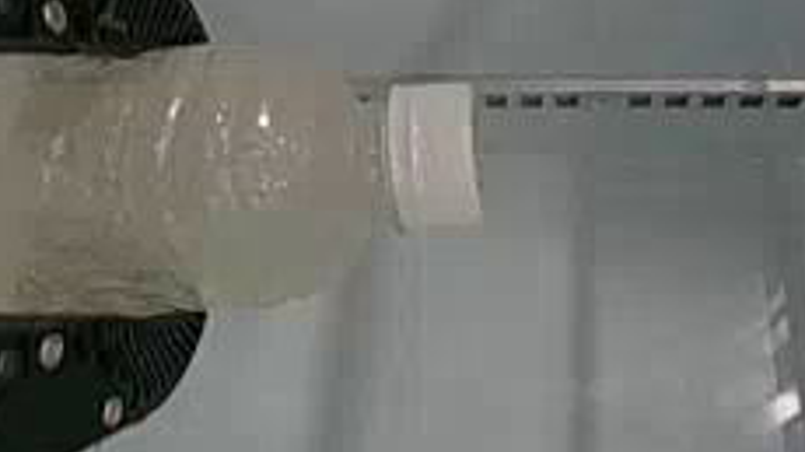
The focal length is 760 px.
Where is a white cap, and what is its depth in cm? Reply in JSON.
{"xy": [428, 155], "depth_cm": 13.9}
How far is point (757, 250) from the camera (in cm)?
30.2
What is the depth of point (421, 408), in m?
0.290
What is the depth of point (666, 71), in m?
0.286
